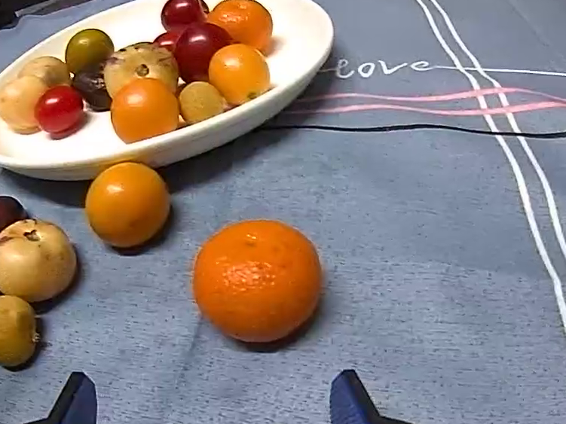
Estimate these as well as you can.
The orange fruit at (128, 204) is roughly 3.8 centimetres across.
